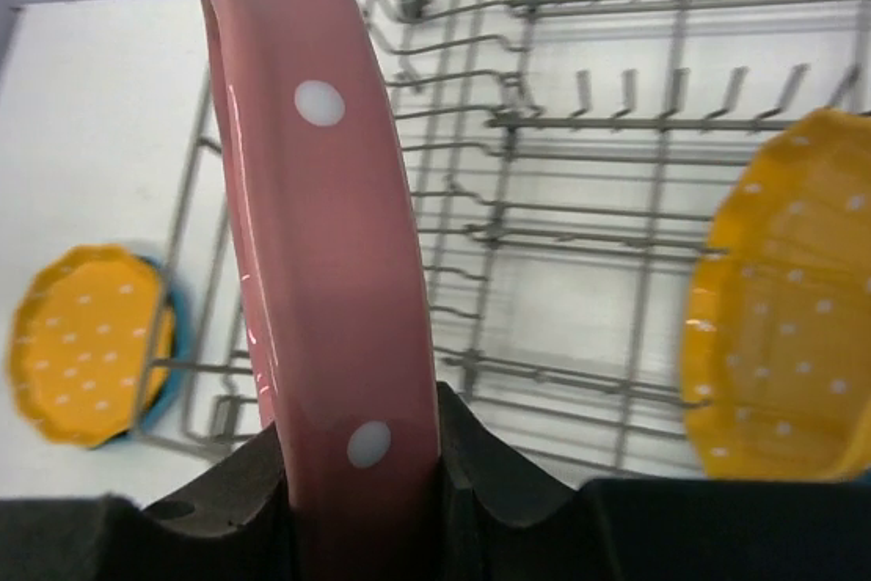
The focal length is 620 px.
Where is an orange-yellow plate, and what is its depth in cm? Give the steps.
Pixel: (83, 316)
Edge pixels: (56, 439), (100, 246)
Apparent size = √((100 − 56)² + (439 − 246)²) = 198 px
Physical size ≈ 18.7 cm
Depth = focal length × physical size / apparent size = 620 × 18.7 / 198 = 58.6 cm
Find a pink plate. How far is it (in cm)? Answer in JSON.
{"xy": [325, 231], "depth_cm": 8.5}
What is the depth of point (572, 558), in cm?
4.1
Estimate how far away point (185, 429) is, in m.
0.552
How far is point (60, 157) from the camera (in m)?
0.708
